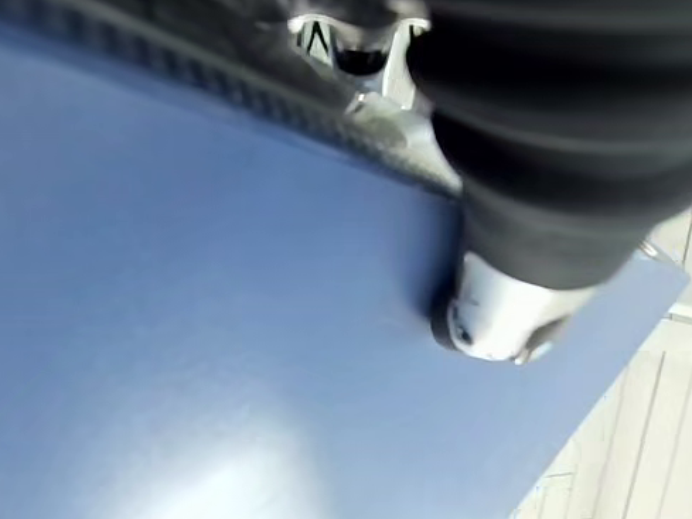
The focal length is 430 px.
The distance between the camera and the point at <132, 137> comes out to 5.3 centimeters.
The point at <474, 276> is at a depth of 8.2 centimeters.
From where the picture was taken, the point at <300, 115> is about 6.6 centimeters away.
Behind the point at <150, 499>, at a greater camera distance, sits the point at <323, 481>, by 2.6 centimeters.
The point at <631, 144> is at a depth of 4.9 centimeters.
